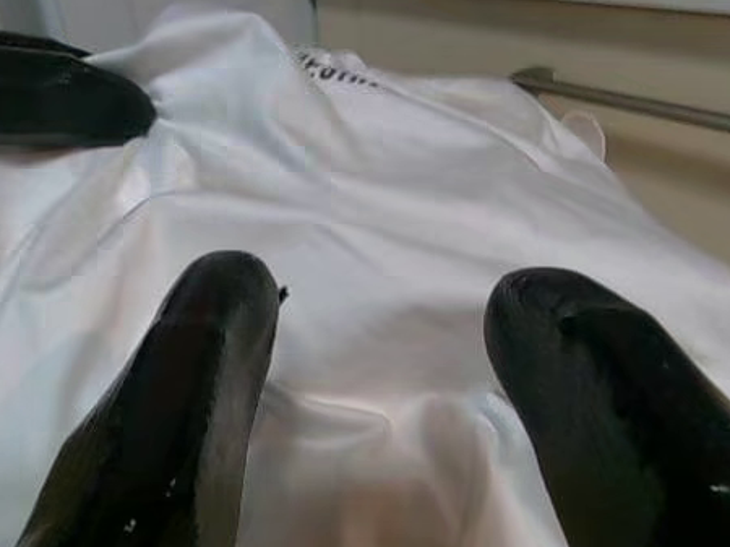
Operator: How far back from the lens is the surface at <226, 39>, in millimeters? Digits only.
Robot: 211
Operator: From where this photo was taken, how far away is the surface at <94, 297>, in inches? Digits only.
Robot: 6.7
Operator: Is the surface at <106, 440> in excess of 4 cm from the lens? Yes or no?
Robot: yes
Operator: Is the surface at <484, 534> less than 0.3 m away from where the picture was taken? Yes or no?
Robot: yes
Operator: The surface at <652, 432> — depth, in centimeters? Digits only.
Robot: 6.5
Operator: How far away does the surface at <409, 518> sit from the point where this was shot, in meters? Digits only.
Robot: 0.166
